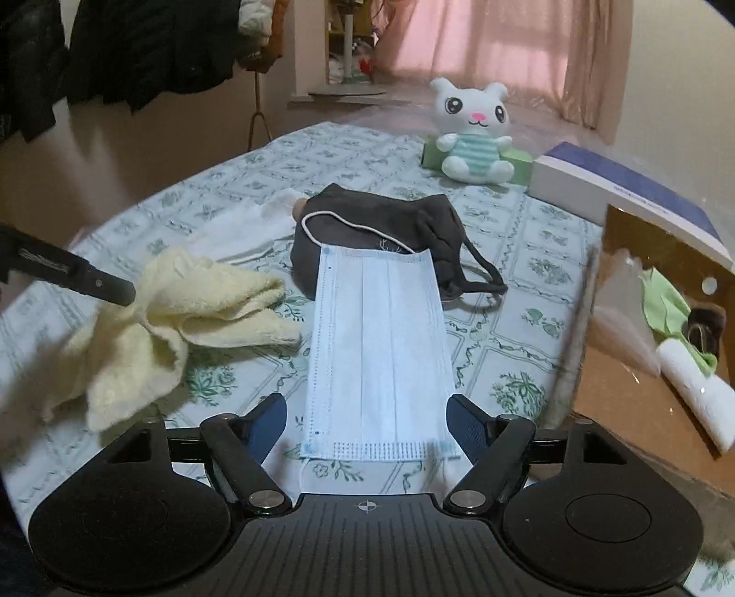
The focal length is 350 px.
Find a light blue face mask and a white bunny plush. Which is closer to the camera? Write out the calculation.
Light blue face mask: pixel (381, 382), depth ≈ 22.1 cm
White bunny plush: pixel (471, 119), depth ≈ 42.5 cm
Comparison: 22.1 < 42.5
Answer: light blue face mask
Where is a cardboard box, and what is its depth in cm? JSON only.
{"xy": [636, 405], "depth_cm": 19.6}
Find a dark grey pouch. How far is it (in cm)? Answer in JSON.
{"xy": [427, 222], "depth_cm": 28.8}
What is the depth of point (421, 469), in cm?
17.9
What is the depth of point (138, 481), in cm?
5.4
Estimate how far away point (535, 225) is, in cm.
39.5
